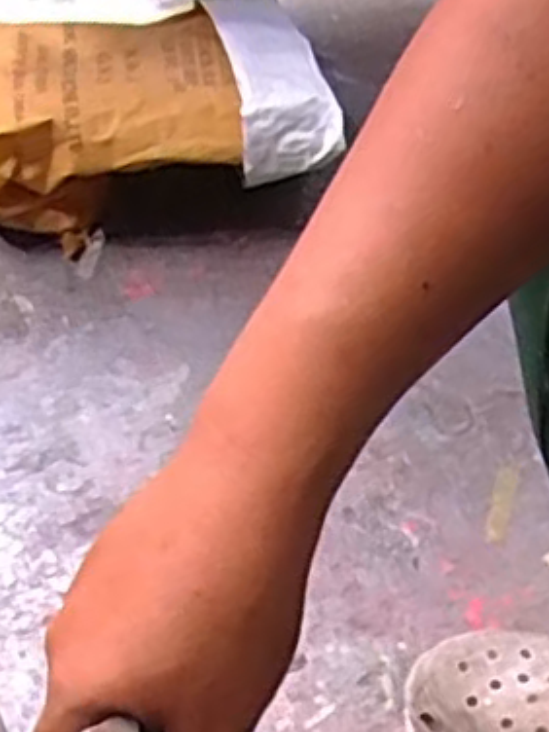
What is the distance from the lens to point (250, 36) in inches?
47.62

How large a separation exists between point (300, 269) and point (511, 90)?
0.09m

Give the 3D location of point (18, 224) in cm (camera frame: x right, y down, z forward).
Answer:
(-28.0, -15.4, 119.6)

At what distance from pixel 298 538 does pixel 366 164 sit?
0.13m

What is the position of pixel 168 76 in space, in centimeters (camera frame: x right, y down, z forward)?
(-11.6, -31.2, 119.6)

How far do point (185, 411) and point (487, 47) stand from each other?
704mm

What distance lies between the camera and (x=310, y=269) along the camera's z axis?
0.36 m

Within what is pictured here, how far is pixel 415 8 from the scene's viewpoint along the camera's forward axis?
1.60 metres

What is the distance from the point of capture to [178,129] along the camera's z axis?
1113 millimetres

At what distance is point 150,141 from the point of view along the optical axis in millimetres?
1109

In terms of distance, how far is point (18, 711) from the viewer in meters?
0.78

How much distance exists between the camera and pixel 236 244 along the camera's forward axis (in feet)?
3.96

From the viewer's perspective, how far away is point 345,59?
1.50m

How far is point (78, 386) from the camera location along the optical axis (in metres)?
1.04

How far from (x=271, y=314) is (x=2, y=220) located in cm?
89.9

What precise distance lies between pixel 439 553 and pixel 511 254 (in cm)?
56.7

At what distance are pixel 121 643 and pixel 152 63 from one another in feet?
3.24

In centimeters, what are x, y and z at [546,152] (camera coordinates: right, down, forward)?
(8.4, -6.6, 34.8)
